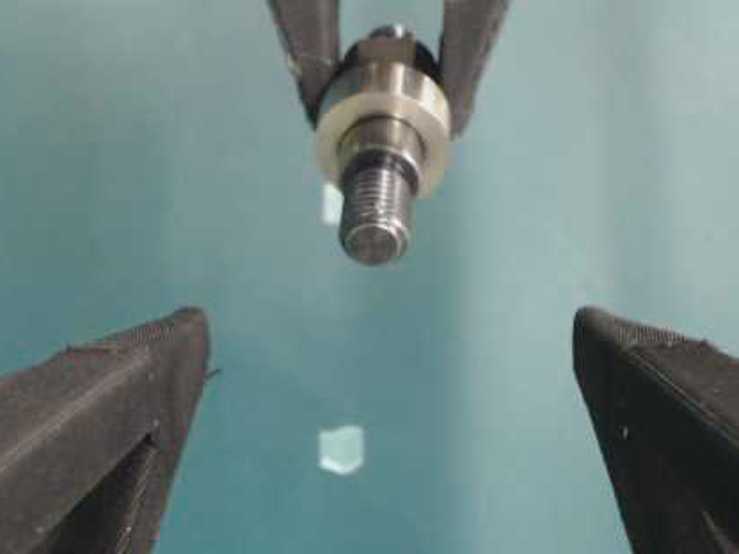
Q1. What's nearer the camera in this picture, the point at column 251, row 107 or the washer at pixel column 382, row 128?
A1. The washer at pixel column 382, row 128.

Q2. So how far away from us is the point at column 441, row 483 in this picture?
A2. 28.7 cm.

Q3. Which would the camera see as farther away: the point at column 377, row 382 or the shaft at pixel column 375, row 213?
A3. The point at column 377, row 382.

Q4. If I'm looking through this camera, how far away is the point at column 139, row 480?
A4. 14.1 cm.

Q5. Which has the lower depth value, the point at column 102, row 206 or the point at column 370, row 189?
A5. The point at column 370, row 189.

Q6. Along the viewing direction, how far away is the point at column 222, row 109?
A6. 33.8 cm.

Q7. What is the true 3D distance from the shaft at pixel column 375, row 213 to the washer at pixel column 382, row 128?
A7. 1.6 cm.

